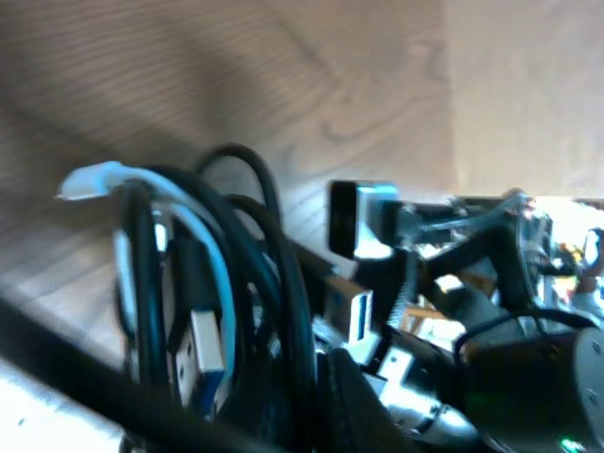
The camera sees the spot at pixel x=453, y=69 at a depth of 689 mm.
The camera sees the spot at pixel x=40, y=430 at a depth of 211 mm.
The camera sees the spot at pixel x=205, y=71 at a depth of 276 mm.
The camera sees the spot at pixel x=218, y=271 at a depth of 117 mm.
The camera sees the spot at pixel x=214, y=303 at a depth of 113 mm.
